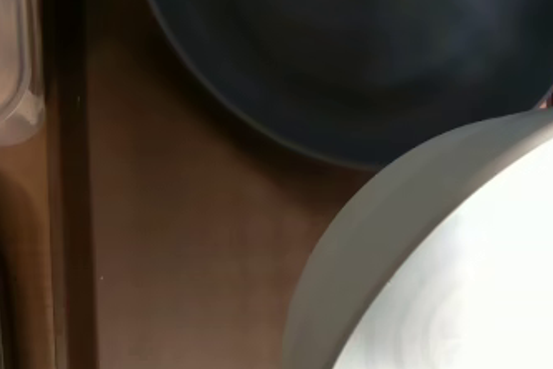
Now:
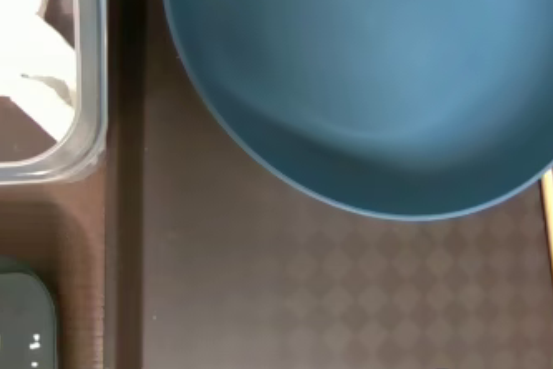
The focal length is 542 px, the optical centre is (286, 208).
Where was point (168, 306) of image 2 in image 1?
[121, 271]
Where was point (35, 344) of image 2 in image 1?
out of view
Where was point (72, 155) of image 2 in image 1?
out of view
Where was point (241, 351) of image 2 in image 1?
[199, 314]
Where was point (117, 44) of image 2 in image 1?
out of view
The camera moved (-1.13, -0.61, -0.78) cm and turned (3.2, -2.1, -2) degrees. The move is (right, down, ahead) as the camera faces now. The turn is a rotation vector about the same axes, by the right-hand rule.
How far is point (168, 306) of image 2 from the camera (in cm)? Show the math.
In image 1: (121, 271)
Lens distortion: small
Corrected for the turn = (121, 271) rotated by (-3.2, 2.1, 2) degrees = (139, 296)
Disparity in x = 139 - 168 = -29 px
Pixels from centre = 139 - 286 = -147 px
Depth = (focal length * move right - pixels from centre * move ahead) / disparity = (542 * (-1.13) - (-147) * (-0.78)) / (-29) = (-612.46 - 114.66) / (-29) = -727.12 / (-29) = 25.1 cm
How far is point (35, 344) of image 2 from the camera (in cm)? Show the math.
In image 1: out of view, so can't triangulate
Depth ≈ 23.3 cm
